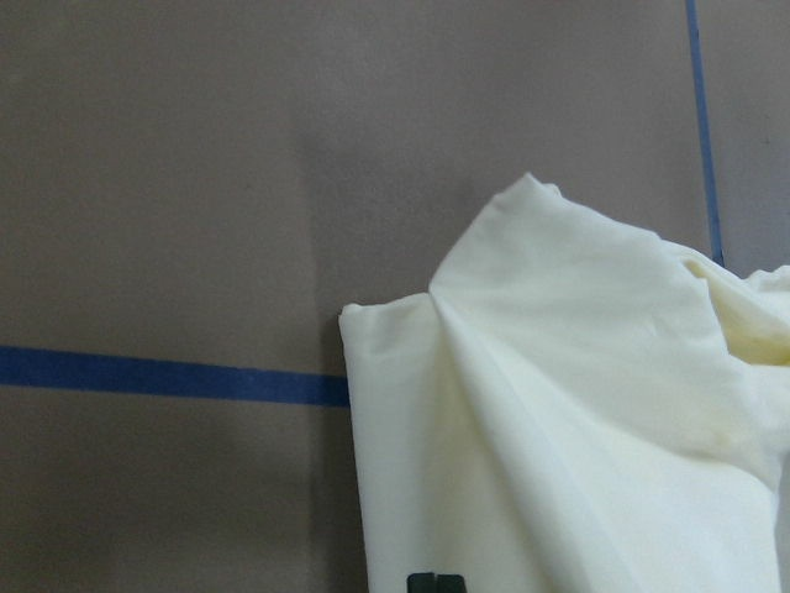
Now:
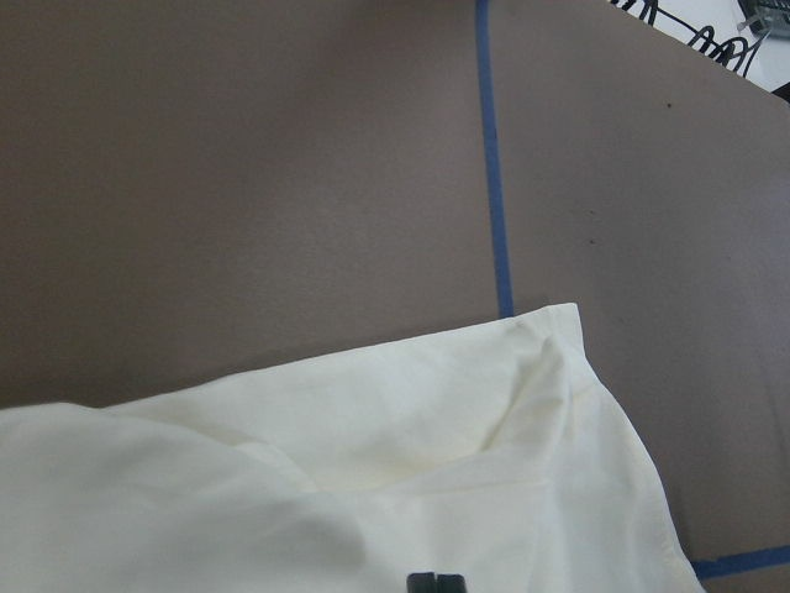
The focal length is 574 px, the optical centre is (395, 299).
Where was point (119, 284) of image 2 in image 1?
[458, 117]
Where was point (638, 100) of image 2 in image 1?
out of view
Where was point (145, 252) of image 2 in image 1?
[472, 95]
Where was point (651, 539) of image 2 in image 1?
out of view
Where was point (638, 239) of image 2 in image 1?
out of view
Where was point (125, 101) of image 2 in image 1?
out of view
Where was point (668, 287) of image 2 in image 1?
out of view
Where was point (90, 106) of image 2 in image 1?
out of view
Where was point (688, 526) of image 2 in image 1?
out of view
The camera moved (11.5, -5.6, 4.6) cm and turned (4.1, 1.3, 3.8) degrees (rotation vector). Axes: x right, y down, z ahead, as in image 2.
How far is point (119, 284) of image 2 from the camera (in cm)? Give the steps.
Match in image 1: (458, 117)
Lens distortion: small
Corrected for the turn = (458, 117) rotated by (-4.1, -1.3, -3.8) degrees = (433, 158)
Parallax in x = 433 − 119 = 314 px
Pixels from centre = 433 − 395 = 38 px
Depth = (focal length × move right − pixels from centre × move ahead) / parallax = (574 × 11.5 − 38 × 4.6) / 314 = (6601 − 174.8) / 314 = 6426.2 / 314 = 20.5 cm
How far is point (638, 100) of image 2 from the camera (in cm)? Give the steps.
Match in image 1: out of view, so can't triangulate
Depth by eye ≈ 42.4 cm
